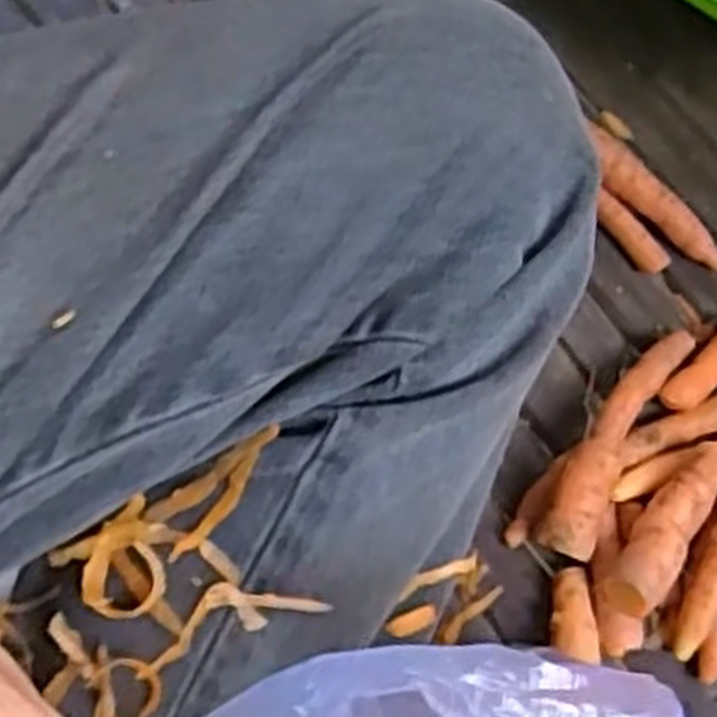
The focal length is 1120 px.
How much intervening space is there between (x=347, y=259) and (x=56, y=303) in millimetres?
73

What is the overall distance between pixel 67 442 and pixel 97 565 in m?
0.042

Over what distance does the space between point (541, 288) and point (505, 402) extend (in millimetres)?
37

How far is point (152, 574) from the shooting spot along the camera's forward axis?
30.8 centimetres

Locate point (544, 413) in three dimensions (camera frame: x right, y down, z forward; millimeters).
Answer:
(73, 21, 435)

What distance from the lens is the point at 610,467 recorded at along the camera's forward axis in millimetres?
398

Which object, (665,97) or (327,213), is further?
(665,97)

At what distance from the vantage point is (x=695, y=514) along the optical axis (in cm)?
40.0

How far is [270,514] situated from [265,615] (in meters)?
0.026

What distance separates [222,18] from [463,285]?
0.107 metres

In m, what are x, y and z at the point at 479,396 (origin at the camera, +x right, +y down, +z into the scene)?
(0.034, 0.010, 0.312)

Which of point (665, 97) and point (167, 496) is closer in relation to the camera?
point (167, 496)

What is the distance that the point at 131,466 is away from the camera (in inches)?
11.82

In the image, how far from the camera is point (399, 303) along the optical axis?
0.297 meters

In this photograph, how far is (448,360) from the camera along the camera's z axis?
30.3cm

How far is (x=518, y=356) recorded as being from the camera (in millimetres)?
324

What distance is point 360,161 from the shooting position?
0.978 feet

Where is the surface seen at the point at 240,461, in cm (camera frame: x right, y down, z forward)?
(-3.0, 2.6, 30.6)

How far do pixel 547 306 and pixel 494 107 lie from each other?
6.1cm

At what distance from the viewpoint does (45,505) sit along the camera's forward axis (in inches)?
11.79
